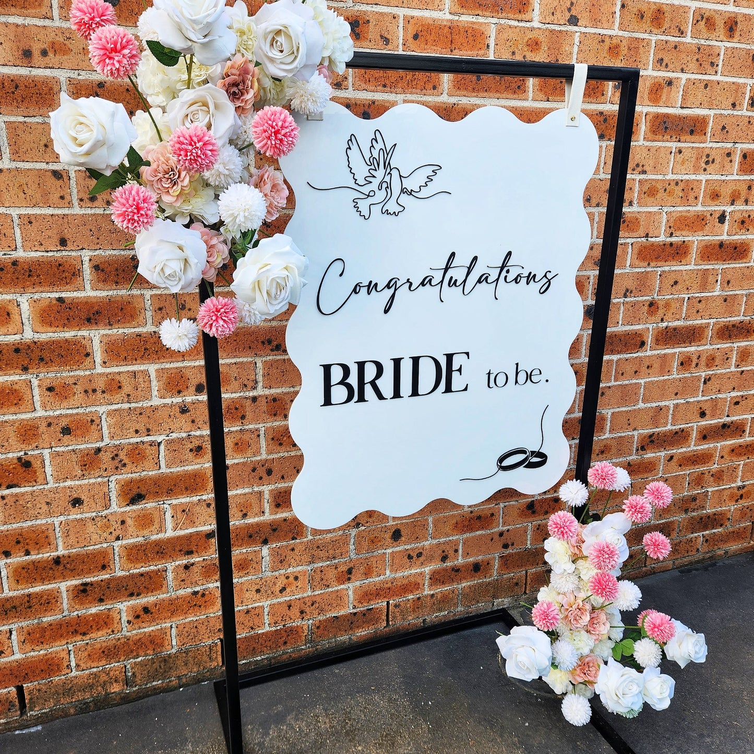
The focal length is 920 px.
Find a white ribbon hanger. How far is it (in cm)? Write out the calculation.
Pixel: (575, 94)
Edges: (570, 125), (581, 62)
Span in the image = sqrt((581 - 570)^2 + (125 - 62)^2) = 64 px
Actual span ≈ 12.7 cm
Distance from the camera = focal length * actual span / span in the image = 920 * 12.7 / 64 = 182.6 cm
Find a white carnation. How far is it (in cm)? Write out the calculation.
Pixel: (241, 208)
Edges: (235, 235), (247, 186)
Span in the image = sqrt((247 - 235)^2 + (235 - 186)^2) = 50 px
Actual span ≈ 8.3 cm
Distance from the camera = focal length * actual span / span in the image = 920 * 8.3 / 50 = 152.7 cm
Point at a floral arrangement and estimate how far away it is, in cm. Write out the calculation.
Pixel: (596, 608)
Edges: (585, 723), (603, 462)
Span in the image = sqrt((603 - 585)^2 + (723 - 462)^2) = 262 px
Actual span ≈ 55.3 cm
Distance from the camera = focal length * actual span / span in the image = 920 * 55.3 / 262 = 194.2 cm
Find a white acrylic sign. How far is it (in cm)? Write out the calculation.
Pixel: (434, 305)
Edges: (401, 513), (464, 118)
Span in the image = sqrt((464 - 401)^2 + (513 - 118)^2) = 400 px
Actual span ≈ 81.7 cm
Distance from the camera = focal length * actual span / span in the image = 920 * 81.7 / 400 = 187.9 cm
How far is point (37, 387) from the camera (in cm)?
179.5
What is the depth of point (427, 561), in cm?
222.2
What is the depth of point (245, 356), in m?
1.92
